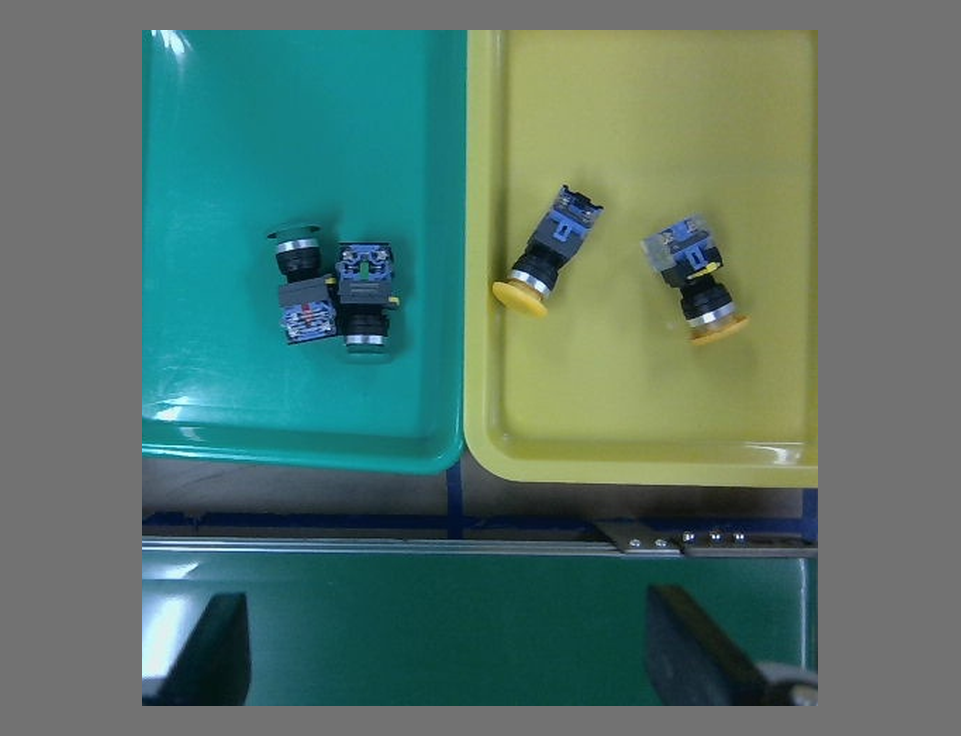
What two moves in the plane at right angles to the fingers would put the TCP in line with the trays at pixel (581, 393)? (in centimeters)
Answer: 11.3 cm to the right and 1.0 cm up, roughly.
